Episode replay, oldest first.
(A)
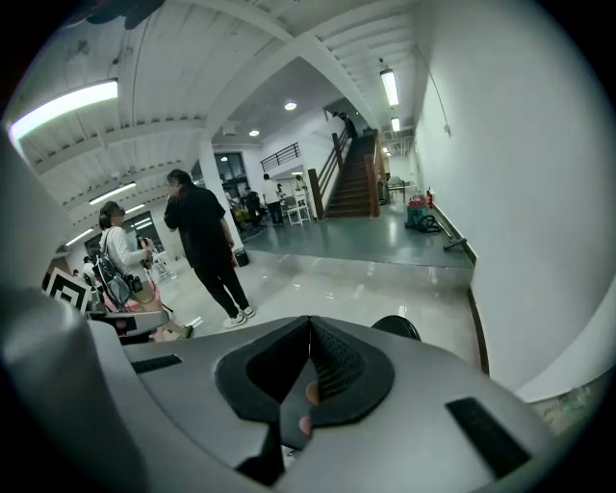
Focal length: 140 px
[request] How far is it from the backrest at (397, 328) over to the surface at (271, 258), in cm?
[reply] 224 cm
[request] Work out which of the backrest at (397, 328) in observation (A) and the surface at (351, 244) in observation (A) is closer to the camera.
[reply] the backrest at (397, 328) in observation (A)
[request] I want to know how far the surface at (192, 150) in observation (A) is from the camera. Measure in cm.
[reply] 235 cm
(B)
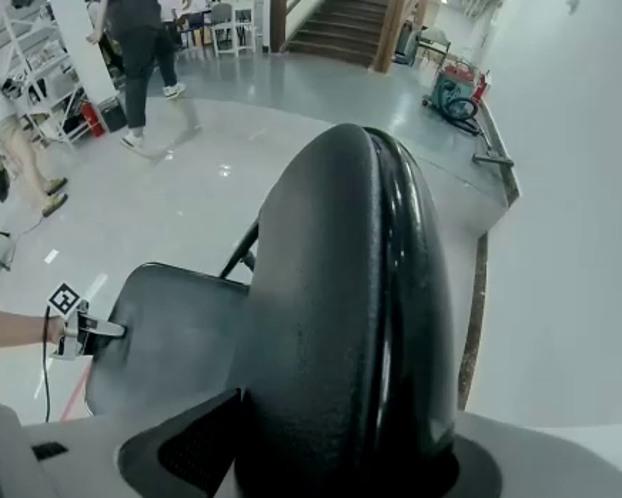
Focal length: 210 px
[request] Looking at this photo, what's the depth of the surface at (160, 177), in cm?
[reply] 128 cm
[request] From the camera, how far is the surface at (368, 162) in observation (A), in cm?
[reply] 251 cm
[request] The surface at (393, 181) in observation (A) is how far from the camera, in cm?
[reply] 382 cm
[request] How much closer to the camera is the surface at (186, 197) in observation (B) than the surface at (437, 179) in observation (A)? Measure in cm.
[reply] 89 cm
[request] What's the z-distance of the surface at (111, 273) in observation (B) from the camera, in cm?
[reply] 87 cm
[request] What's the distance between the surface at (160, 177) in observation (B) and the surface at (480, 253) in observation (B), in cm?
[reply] 203 cm
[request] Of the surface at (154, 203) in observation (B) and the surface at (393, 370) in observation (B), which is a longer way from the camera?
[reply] the surface at (154, 203) in observation (B)
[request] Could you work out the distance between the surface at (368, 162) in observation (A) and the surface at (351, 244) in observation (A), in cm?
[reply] 180 cm
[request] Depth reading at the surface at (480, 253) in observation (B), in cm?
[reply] 106 cm
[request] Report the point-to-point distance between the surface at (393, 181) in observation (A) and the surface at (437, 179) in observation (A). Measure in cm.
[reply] 189 cm
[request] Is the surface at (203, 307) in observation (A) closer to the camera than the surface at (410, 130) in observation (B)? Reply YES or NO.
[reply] NO
